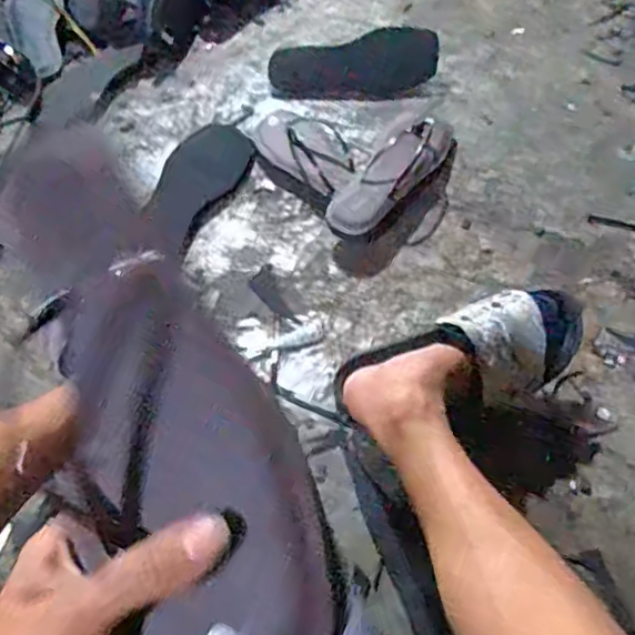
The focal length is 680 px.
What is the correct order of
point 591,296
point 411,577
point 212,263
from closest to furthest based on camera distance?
point 411,577 → point 591,296 → point 212,263

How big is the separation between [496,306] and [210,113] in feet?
1.945

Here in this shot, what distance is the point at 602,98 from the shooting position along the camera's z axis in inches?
39.93

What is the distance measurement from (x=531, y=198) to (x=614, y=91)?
0.281 m

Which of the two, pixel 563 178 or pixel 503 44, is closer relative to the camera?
pixel 563 178

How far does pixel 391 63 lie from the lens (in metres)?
1.048

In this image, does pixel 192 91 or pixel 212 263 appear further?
pixel 192 91

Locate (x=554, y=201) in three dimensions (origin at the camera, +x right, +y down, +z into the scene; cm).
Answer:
(30.9, -15.1, 88.1)

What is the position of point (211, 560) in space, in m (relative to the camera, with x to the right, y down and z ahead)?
(-0.040, 0.092, 0.256)

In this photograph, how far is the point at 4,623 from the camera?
25.2cm

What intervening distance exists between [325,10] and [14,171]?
61.2 centimetres

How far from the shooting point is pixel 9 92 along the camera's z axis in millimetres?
1041

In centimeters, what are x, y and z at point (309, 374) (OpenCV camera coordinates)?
(-0.9, 6.4, 75.5)

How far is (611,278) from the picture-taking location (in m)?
0.803

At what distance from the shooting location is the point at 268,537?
0.270 metres

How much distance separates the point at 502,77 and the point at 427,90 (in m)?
0.132

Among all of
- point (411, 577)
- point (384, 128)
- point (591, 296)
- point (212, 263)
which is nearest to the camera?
point (411, 577)

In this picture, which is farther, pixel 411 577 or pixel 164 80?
pixel 164 80

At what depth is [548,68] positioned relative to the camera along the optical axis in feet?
3.486

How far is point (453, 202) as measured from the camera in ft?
2.941

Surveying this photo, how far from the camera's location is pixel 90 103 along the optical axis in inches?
41.25

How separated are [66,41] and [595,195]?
863mm

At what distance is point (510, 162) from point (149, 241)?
1.636 ft
